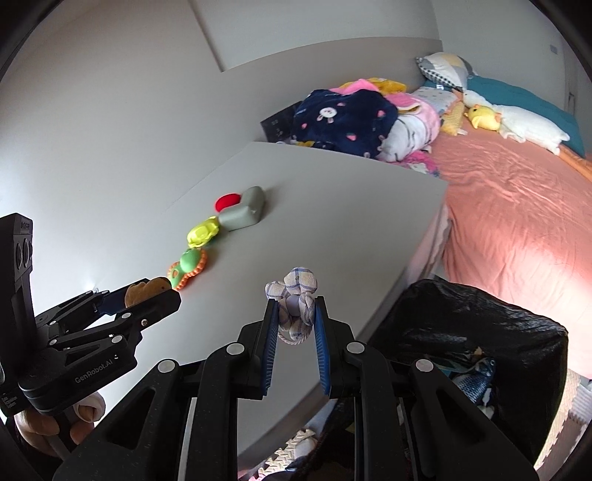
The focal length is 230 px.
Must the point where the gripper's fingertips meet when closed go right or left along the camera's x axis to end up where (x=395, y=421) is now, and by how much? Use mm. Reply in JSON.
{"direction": "right", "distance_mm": 24}

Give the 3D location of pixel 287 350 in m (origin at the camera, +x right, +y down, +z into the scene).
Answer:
(-0.009, 0.095, 0.198)

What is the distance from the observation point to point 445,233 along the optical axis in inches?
22.79

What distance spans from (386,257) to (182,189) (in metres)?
0.470

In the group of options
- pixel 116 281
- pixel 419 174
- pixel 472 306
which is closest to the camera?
pixel 472 306

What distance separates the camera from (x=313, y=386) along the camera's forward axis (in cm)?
17.0

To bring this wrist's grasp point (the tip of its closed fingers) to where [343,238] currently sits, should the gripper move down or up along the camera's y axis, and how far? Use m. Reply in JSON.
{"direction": "up", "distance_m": 0.049}

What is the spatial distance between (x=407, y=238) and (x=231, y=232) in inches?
9.52

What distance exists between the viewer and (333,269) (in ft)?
0.786

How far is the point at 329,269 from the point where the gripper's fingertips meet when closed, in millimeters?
117

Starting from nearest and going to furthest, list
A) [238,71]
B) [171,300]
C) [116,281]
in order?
[171,300], [116,281], [238,71]

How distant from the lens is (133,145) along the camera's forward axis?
347 millimetres

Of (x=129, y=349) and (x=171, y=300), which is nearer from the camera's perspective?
(x=129, y=349)

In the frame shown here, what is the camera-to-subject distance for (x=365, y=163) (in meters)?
0.343

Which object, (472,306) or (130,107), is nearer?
(472,306)

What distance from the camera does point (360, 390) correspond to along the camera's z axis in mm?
58

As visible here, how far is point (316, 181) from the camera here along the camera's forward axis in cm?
34.7

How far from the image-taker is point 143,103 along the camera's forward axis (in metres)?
0.316

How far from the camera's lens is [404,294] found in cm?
28.2

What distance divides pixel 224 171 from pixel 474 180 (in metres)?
0.800

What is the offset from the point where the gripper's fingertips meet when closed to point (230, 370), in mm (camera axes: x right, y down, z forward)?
(-23, 4, -64)

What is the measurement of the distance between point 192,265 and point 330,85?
74.2 cm

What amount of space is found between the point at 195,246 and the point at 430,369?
30.5 cm

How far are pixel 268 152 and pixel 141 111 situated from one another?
309mm

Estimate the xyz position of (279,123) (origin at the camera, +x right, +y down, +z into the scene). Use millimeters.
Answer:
(-51, -359, 577)

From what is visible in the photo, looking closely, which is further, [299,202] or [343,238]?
[299,202]

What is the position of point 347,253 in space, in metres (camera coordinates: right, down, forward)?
(0.056, 0.005, 0.247)
